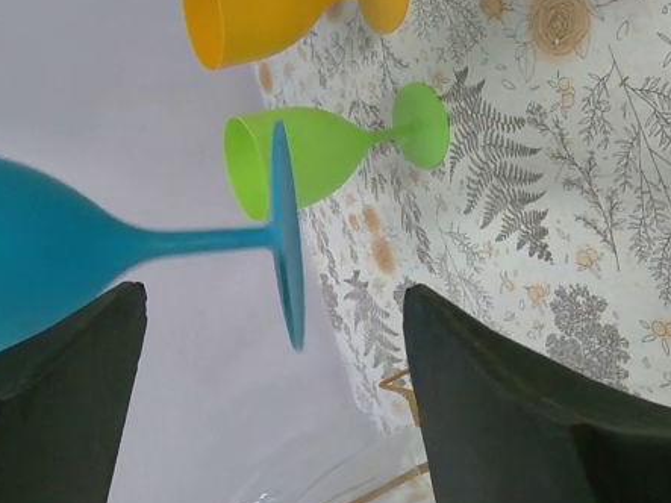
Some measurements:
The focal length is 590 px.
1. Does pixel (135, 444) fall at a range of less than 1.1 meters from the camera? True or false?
True
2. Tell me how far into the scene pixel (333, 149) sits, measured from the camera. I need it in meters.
0.44 meters
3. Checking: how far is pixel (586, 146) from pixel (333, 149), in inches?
7 inches
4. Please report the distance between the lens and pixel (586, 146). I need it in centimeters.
38 centimeters
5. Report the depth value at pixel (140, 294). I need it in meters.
0.14 meters
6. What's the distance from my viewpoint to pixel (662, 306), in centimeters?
37 centimeters
